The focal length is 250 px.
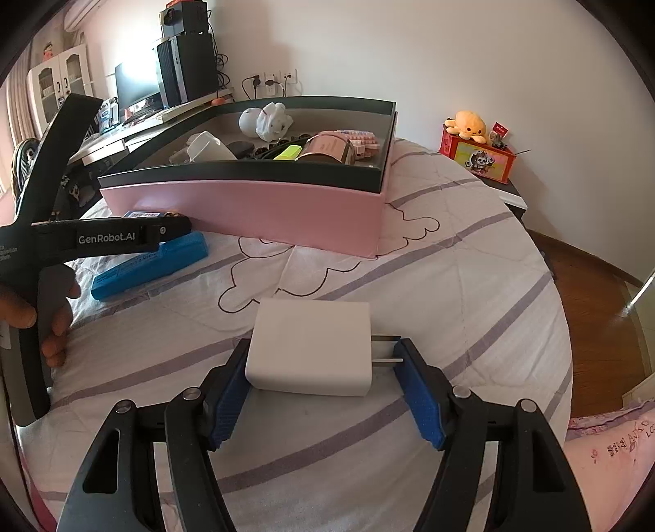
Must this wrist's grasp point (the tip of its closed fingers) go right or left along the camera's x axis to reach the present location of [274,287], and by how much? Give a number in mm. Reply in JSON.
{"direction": "left", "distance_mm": 29}

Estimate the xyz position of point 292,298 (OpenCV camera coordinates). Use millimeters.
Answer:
(-16, 10, 137)

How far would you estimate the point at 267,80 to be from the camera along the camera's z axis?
974 millimetres

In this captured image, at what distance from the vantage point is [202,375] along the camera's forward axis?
0.108m

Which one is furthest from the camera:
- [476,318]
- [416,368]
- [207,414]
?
[476,318]

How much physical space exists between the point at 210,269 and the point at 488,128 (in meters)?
1.374

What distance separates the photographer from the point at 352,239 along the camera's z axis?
0.486 feet

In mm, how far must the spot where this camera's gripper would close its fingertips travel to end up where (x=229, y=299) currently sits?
61

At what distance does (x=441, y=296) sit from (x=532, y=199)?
1563 millimetres

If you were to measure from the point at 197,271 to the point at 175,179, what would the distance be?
70 mm

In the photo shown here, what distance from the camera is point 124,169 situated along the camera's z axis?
0.659 ft

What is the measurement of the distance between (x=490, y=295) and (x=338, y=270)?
9.6 cm

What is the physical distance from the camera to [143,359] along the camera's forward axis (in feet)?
0.367

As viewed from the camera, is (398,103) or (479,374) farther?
(398,103)

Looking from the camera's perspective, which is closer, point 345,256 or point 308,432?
point 308,432

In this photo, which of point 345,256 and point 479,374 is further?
point 345,256

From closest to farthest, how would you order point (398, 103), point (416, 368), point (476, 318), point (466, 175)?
point (416, 368), point (476, 318), point (466, 175), point (398, 103)

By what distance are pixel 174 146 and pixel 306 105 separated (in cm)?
19.0

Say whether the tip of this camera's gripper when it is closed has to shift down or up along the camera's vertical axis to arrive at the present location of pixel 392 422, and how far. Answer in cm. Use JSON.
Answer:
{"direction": "down", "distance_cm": 2.3}

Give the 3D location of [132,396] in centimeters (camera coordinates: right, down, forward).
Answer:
(-10.3, 6.3, 9.6)

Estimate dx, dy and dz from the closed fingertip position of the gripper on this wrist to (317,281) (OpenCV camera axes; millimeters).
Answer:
(-4, -36, 14)

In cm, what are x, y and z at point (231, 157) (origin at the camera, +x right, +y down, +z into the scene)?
(-7.6, -10.2, 18.3)

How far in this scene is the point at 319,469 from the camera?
80 mm

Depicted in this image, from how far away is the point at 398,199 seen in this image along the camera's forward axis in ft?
0.643

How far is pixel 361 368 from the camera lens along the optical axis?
9.1 centimetres

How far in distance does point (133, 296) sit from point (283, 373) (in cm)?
13.2

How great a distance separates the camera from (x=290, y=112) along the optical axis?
30.1cm
